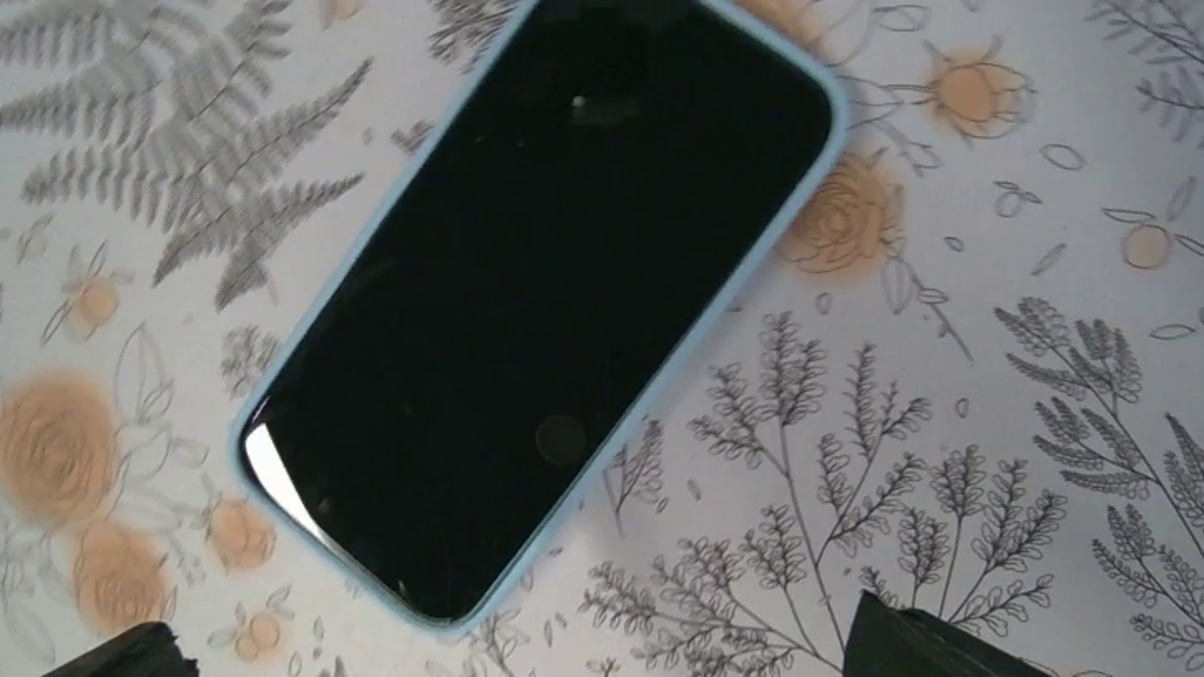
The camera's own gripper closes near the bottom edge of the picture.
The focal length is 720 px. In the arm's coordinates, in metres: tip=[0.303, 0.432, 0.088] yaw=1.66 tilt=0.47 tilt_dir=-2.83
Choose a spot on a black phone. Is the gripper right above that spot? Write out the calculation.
Black phone: pixel (631, 153)
Spot straight below the gripper: (574, 549)
Offset right in the picture ≈ 0.015 m
Offset up in the picture ≈ 0.088 m
Picture right, in the arm's axes = (cos(yaw), sin(yaw)) = (cos(1.66), sin(1.66)) = (-0.089, 0.996)
Picture up, in the arm's axes = (-sin(yaw), cos(yaw)) = (-0.996, -0.089)
Move = offset right * picture right + offset up * picture up = 0.015 * (-0.089, 0.996) + 0.088 * (-0.996, -0.089) = (-0.089, 0.007) m
New position = tip + move = (0.303, 0.432) + (-0.089, 0.007) = (0.214, 0.439) m
Distance to move = sqrt((-0.089)^2 + 0.007^2) = 0.089 m
Lined up (within 0.02 m)? 0.089 >= 0.02, so no
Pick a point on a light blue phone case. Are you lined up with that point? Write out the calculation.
Light blue phone case: pixel (450, 629)
Spot straight below the gripper: (574, 549)
Offset right in the picture ≈ -0.029 m
Offset up in the picture ≈ -0.020 m
Picture right, in the arm's axes = (cos(yaw), sin(yaw)) = (cos(1.66), sin(1.66)) = (-0.089, 0.996)
Picture up, in the arm's axes = (-sin(yaw), cos(yaw)) = (-0.996, -0.089)
Move = offset right * picture right + offset up * picture up = -0.029 * (-0.089, 0.996) + (-0.020) * (-0.996, -0.089) = (0.023, -0.027) m
New position = tip + move = (0.303, 0.432) + (0.023, -0.027) = (0.326, 0.405) m
Distance to move = sqrt(0.023^2 + (-0.027)^2) = 0.035 m
Lined up (within 0.02 m)? 0.035 >= 0.02, so no
